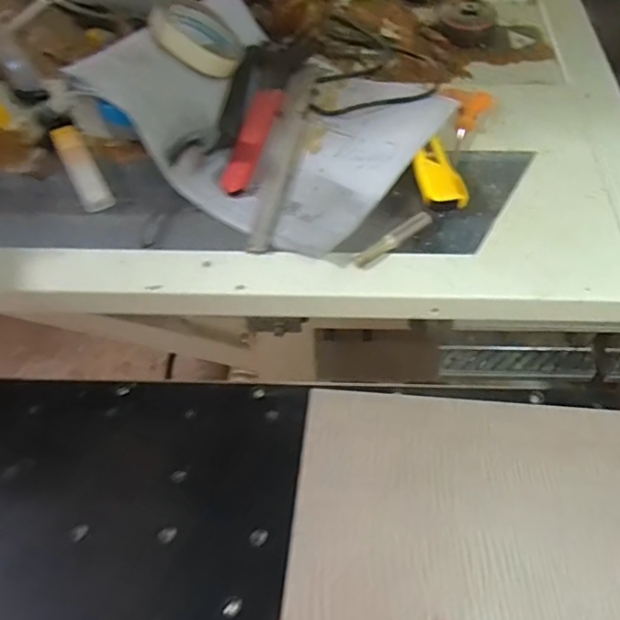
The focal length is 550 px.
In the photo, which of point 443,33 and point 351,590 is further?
point 443,33

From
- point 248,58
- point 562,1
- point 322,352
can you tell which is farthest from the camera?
point 322,352

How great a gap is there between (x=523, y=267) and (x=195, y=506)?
318 millimetres

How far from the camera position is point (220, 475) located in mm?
460

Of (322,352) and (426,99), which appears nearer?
(426,99)

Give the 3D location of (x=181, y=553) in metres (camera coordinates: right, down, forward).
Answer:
(-0.098, 0.186, 0.432)

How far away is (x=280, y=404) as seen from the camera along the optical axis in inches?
19.68

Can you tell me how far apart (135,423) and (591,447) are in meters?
0.388

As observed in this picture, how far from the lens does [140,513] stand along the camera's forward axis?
450 millimetres

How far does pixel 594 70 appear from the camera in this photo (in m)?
0.533

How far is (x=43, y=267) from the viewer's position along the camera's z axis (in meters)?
0.428

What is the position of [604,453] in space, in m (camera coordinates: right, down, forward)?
(0.240, 0.116, 0.433)

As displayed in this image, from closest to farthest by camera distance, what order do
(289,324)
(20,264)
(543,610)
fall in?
(543,610) → (20,264) → (289,324)

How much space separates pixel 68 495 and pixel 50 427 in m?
0.067

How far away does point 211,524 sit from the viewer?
0.439 meters

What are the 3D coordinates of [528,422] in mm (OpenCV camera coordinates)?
(185, 94, 451)

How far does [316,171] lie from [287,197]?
38 mm

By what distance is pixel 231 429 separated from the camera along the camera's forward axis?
48.1 centimetres

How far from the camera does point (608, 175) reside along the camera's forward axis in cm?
44.4

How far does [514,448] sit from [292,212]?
0.265 metres

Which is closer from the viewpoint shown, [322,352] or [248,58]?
[248,58]

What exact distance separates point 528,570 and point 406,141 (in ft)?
1.147

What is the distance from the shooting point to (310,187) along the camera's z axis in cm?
44.5
